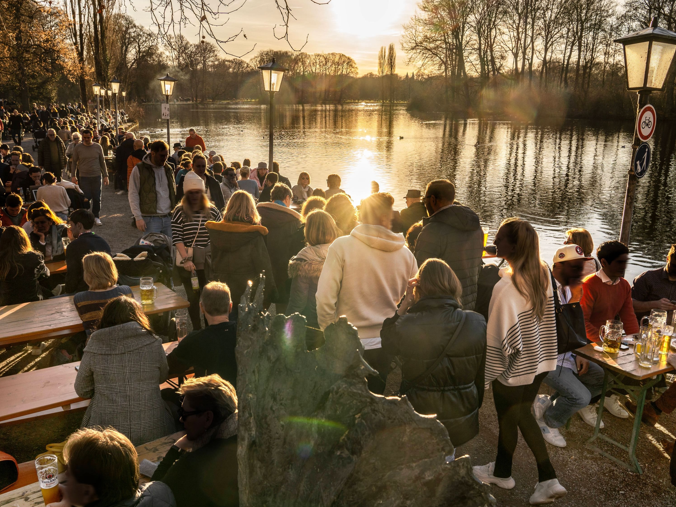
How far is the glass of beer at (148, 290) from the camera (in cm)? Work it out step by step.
Edge pixels: (146, 276), (149, 304)
Real size: about 27.1 cm
Size in the image = sqrt((149 - 146)^2 + (304 - 276)^2) = 28 px
Focal length: about 510 px
Depth = focal length * real size / size in the image = 510 * 27.1 / 28 = 493.6 cm
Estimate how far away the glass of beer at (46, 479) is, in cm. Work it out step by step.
Edge pixels: (44, 454), (52, 502)
Real size: about 22.6 cm
Size in the image = sqrt((52 - 44)^2 + (502 - 454)^2) = 49 px
Depth = focal length * real size / size in the image = 510 * 22.6 / 49 = 235.2 cm
